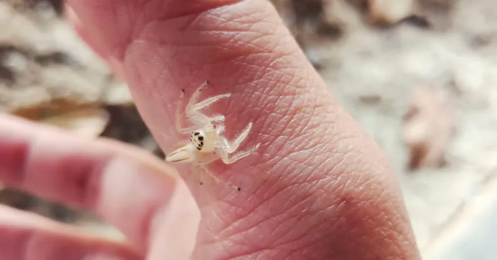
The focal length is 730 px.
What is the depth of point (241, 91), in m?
0.227
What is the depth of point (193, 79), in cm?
23.0
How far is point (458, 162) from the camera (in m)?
0.361
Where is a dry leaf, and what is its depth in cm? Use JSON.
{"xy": [427, 127], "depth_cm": 37.0}
